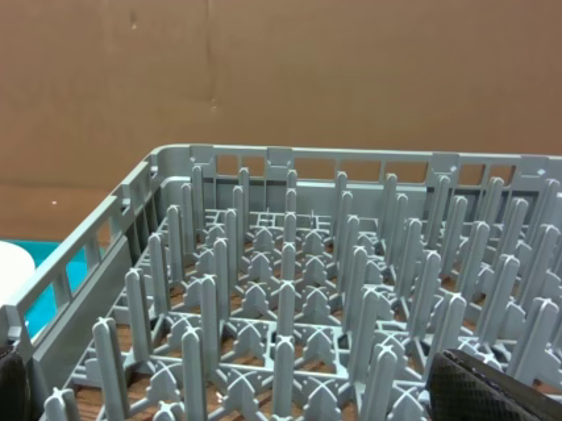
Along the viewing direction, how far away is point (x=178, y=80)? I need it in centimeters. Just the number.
57

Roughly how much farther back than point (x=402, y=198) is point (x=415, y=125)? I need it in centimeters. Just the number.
13

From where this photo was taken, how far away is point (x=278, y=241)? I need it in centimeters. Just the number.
48

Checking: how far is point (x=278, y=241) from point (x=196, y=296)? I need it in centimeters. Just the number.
13

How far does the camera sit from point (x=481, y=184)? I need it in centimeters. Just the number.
49

